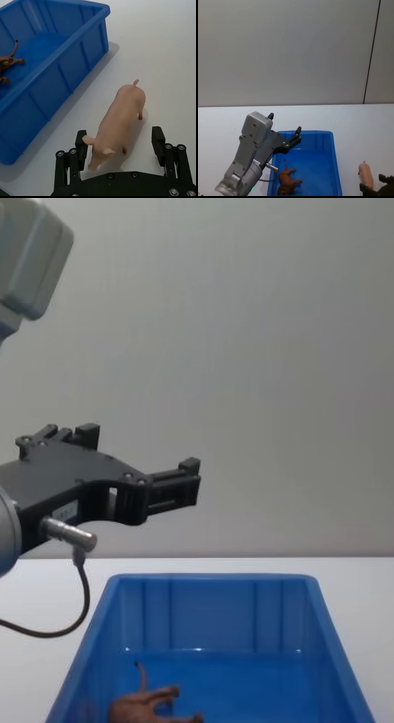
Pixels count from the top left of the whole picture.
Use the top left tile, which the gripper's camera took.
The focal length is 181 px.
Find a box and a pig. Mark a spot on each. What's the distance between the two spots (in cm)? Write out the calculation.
Box: pixel (74, 68), depth ~ 23.6 cm
Pig: pixel (122, 113), depth ~ 16.5 cm
Offset across the image ~ 7.7 cm
Depth offset = 23.6 - 16.5 = 7.1 cm
Distance = sqrt(offset across the image**2 + depth offset**2) = sqrt(7.7**2 + 7.1**2) = 10.5 cm
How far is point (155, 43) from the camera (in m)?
0.305
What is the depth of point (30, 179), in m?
0.183
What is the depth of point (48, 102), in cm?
21.2
